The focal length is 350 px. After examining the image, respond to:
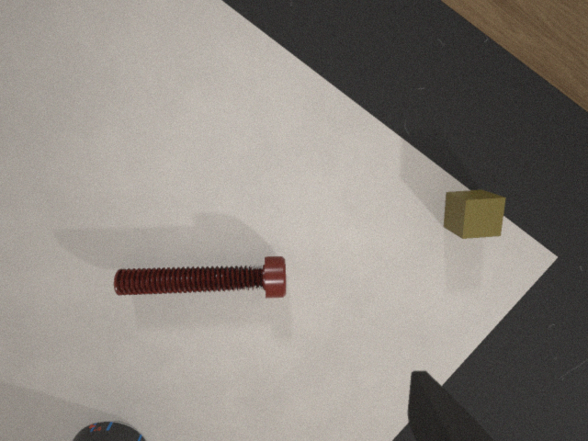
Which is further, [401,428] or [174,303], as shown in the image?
[401,428]

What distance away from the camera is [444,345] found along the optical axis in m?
0.248

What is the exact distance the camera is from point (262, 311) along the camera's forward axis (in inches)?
9.07

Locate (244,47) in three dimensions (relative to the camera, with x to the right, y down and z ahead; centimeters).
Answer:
(-2.6, -9.2, 18.6)

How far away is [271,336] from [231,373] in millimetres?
39

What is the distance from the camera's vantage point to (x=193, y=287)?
201 millimetres

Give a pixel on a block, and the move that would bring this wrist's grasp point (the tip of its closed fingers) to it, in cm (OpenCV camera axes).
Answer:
(474,213), offset (12.4, -4.9, 10.9)

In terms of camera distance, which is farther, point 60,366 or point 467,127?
point 60,366

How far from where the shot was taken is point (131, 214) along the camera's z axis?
0.677 ft

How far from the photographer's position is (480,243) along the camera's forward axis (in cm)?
22.8

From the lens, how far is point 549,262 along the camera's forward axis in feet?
0.772

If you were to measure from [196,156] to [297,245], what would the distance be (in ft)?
0.264

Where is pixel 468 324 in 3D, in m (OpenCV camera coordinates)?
(0.122, 0.073, 0.245)

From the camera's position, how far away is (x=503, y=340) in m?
0.252

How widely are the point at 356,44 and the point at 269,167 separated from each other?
82 mm

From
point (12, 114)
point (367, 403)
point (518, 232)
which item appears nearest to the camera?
point (12, 114)

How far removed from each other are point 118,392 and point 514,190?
0.294m

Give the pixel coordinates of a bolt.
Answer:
(204, 279)

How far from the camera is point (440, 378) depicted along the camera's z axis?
256 mm
